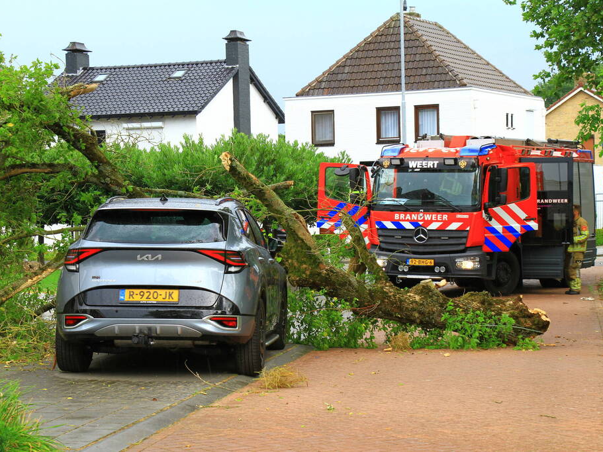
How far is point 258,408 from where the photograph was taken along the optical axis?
7652mm

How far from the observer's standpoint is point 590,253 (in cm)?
2036

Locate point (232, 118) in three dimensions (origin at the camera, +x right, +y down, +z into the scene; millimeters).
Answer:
(-3431, -5378, 47413)

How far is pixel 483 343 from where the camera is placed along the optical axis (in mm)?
11345

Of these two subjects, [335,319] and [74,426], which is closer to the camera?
[74,426]

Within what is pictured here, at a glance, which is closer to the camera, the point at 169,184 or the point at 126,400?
the point at 126,400

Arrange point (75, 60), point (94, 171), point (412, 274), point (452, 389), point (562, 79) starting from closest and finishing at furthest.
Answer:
point (452, 389), point (94, 171), point (412, 274), point (562, 79), point (75, 60)

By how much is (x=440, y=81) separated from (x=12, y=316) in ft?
107

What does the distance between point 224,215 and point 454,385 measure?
2703 millimetres

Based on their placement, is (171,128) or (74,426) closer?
(74,426)

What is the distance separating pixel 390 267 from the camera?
1819cm

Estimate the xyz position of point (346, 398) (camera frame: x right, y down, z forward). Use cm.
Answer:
(39, 148, 817)

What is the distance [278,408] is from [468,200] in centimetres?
1075

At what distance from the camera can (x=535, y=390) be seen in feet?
27.9

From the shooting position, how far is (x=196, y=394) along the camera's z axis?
8119 mm

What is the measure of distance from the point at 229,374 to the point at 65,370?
5.18 ft

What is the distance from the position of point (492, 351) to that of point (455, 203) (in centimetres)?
691

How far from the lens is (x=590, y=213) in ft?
69.5

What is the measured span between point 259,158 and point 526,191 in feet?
36.3

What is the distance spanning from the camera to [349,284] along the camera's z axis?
11.4m

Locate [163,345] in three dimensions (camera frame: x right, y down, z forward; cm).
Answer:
(-126, 110, 872)

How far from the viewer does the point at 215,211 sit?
9.09 m

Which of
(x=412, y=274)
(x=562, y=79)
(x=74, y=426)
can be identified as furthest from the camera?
(x=562, y=79)
